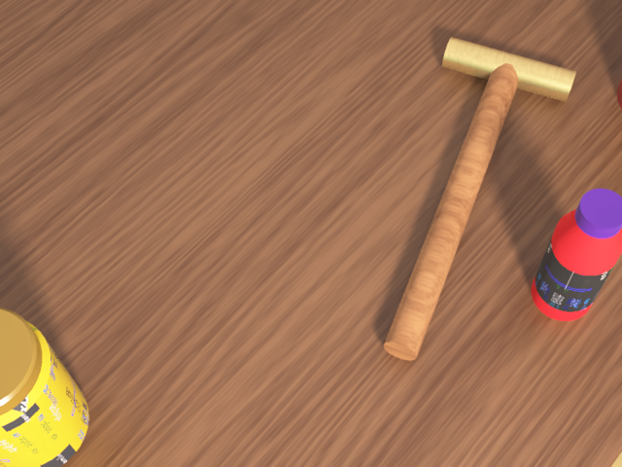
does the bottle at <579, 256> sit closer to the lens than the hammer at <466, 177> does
Yes.
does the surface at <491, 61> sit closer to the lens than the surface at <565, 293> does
No.
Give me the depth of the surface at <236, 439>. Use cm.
59.5
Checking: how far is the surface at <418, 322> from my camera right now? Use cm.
61.2
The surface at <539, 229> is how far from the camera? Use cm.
67.8
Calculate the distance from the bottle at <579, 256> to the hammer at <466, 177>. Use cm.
13.5
